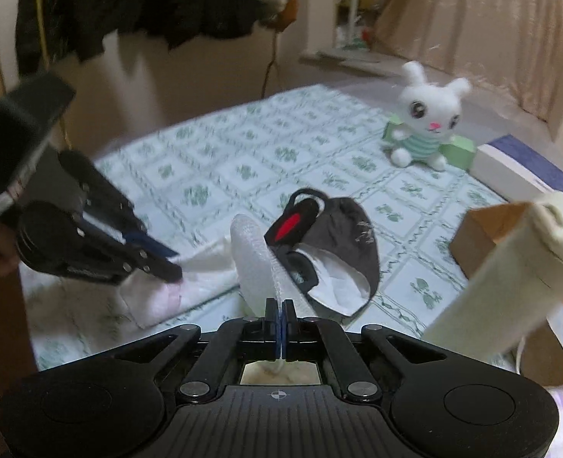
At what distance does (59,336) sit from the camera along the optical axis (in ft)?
0.709

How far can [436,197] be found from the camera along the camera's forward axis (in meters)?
0.402

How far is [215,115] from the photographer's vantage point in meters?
0.582

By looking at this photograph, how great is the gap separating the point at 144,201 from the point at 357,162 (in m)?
0.341

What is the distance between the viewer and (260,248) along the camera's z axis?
0.512 ft

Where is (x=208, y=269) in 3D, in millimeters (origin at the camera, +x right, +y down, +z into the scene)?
(-65, 36, 249)

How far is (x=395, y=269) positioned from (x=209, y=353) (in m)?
0.267

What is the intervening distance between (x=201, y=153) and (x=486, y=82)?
6.370 feet

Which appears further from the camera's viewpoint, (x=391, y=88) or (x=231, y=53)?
(x=231, y=53)

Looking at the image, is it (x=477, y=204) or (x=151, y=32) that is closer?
(x=477, y=204)

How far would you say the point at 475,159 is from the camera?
442 millimetres

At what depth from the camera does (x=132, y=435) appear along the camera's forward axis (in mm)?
37

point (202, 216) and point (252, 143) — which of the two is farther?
point (252, 143)

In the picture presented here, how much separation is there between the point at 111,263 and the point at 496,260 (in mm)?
256

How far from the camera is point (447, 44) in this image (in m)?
1.412

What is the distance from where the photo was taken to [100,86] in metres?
0.994

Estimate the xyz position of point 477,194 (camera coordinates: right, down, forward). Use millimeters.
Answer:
(343, -62, 415)

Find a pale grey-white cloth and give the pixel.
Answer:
(252, 256)
